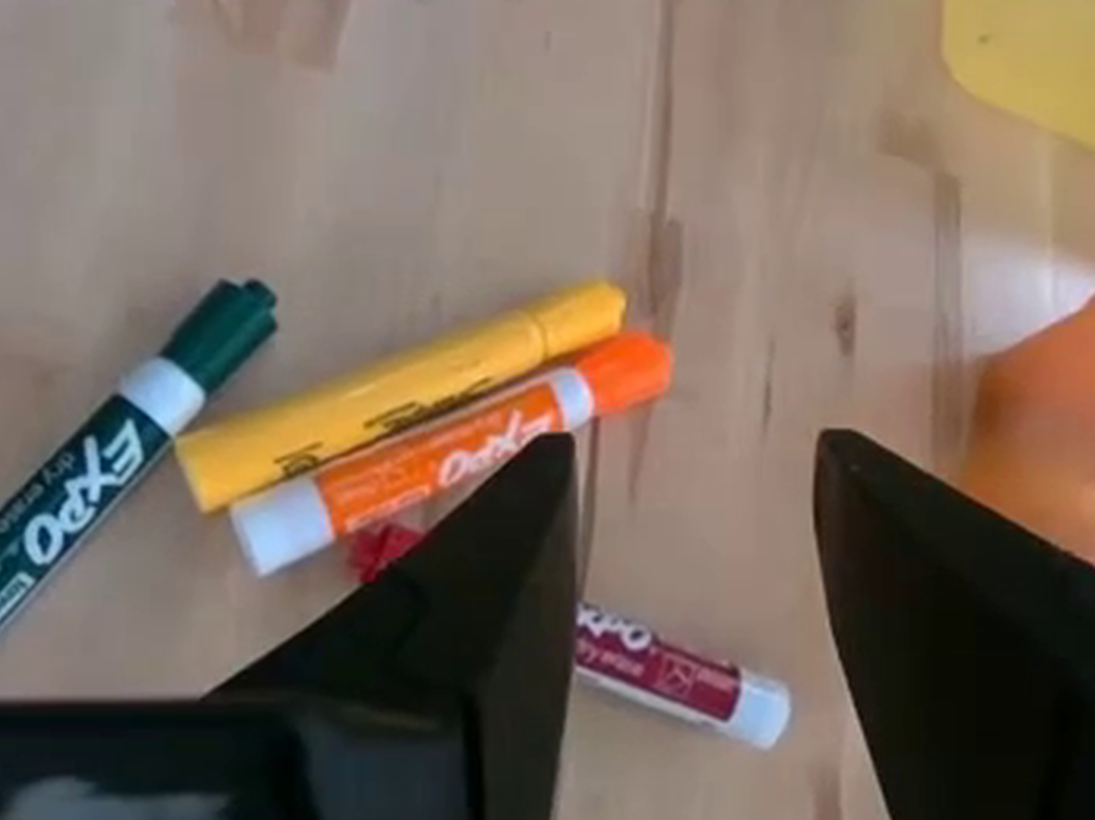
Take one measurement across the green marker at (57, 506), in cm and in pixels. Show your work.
Physical span ≈ 1.7 cm
Edge pixels: (28, 477), (86, 534)
Span in pixels = √((86 - 28)² + (534 - 477)²) = 81 px
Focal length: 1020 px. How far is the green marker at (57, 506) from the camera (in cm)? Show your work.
Distance = focal length · physical span / span in pixels = 1020 · 1.7 / 81 = 21.4 cm
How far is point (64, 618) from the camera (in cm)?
22.0
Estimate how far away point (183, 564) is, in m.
0.233
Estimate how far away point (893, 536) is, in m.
0.089
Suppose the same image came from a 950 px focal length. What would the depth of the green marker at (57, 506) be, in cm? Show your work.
Distance = focal length · physical span / span in pixels = 950 · 1.7 / 81 = 19.9 cm
